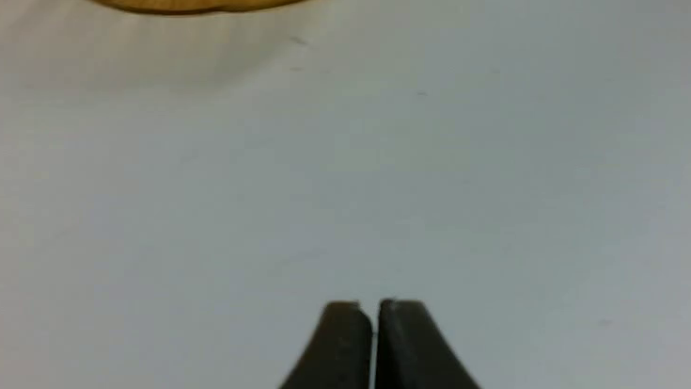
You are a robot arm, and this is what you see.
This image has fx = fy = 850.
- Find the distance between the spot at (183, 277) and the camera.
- 38.9 centimeters
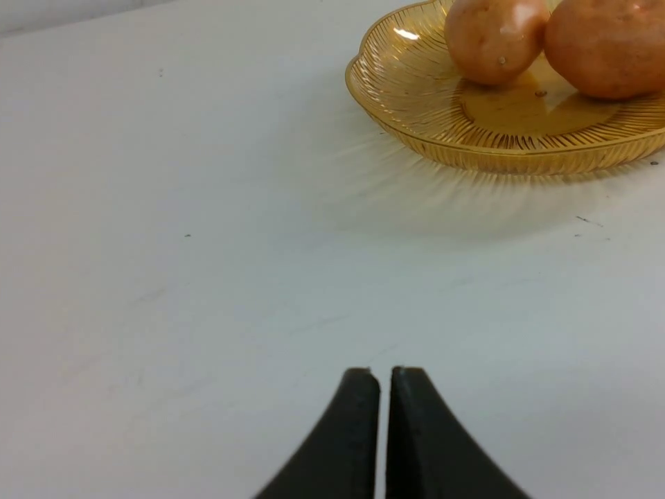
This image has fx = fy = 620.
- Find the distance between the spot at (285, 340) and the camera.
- 30.8 centimeters
